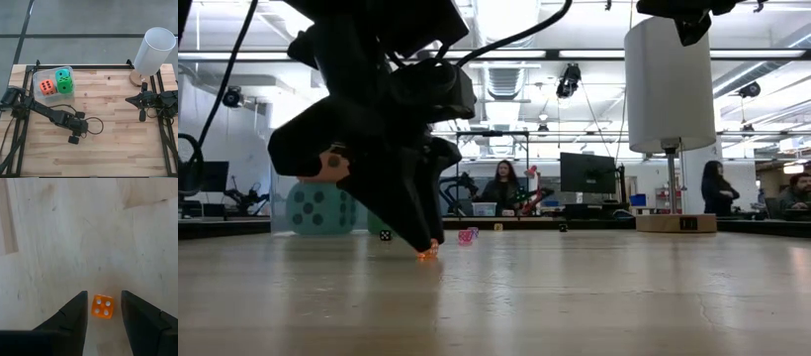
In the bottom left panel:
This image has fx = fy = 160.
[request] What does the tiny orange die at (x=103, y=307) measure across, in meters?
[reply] 0.015 m.
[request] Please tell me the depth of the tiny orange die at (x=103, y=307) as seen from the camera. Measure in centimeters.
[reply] 11.1 cm.
